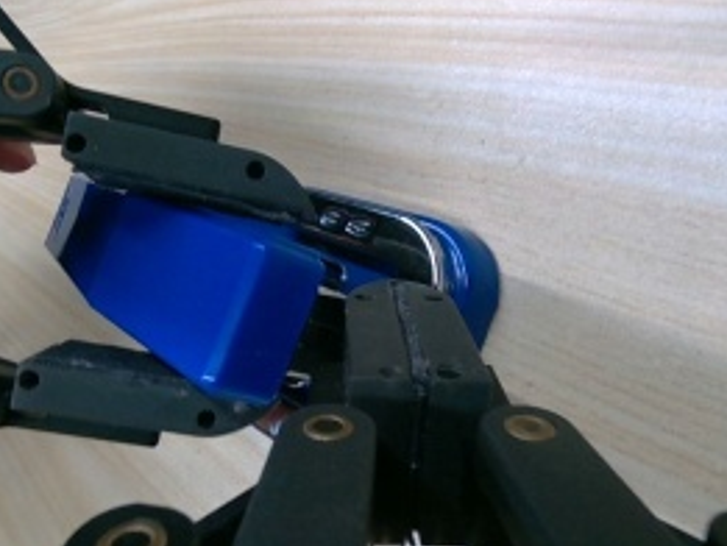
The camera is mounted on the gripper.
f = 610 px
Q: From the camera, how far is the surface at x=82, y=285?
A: The surface at x=82, y=285 sits about 11.0 cm away.
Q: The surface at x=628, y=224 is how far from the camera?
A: Roughly 11.1 cm from the viewpoint.
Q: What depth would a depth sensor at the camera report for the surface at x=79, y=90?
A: 9.7 cm or so.
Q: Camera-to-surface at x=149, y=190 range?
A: 9.9 cm or so.
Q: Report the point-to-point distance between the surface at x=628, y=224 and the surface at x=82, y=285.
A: About 10.0 cm, straight-line.
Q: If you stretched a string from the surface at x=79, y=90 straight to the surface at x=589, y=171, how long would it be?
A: Around 9.2 cm, point to point.
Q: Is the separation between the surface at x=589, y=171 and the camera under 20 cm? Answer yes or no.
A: yes
